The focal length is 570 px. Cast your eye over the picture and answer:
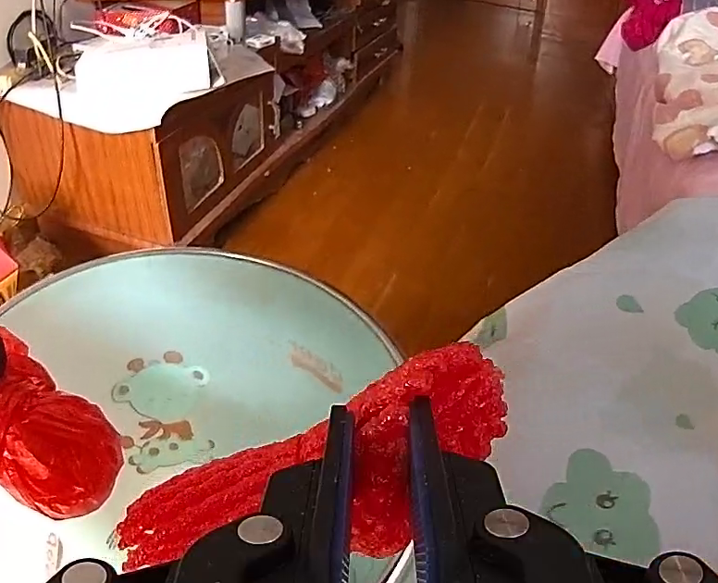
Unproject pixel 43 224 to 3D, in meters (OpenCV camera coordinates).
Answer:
(-0.761, -0.157, 1.222)

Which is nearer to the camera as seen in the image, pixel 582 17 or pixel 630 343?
pixel 630 343

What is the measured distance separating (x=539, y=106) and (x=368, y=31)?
742mm

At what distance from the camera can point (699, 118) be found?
0.776 m

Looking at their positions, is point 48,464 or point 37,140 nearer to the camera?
point 48,464

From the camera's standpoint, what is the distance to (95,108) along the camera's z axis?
0.914 metres

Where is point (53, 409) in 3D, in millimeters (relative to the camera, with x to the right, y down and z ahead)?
(-96, 38, 159)

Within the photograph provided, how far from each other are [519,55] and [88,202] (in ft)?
7.507

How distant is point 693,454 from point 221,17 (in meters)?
1.239

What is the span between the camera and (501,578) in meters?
0.069

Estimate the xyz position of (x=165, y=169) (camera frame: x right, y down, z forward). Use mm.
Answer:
(-360, -223, 1001)

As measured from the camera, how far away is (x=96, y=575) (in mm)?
65

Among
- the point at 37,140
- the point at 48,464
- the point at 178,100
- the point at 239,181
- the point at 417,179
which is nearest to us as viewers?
the point at 48,464

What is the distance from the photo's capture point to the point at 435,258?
129.7 cm

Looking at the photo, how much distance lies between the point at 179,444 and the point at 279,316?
0.474ft

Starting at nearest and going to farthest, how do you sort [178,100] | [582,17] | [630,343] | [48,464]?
[48,464]
[630,343]
[178,100]
[582,17]

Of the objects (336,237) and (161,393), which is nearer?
(161,393)

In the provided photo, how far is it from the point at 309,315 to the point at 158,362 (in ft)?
0.353

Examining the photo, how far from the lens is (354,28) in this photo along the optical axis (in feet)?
5.508

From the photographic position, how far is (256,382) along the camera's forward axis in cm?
32.8

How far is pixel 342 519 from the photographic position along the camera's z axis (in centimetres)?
8.1

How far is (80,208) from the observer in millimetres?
1132

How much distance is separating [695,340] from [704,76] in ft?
2.908
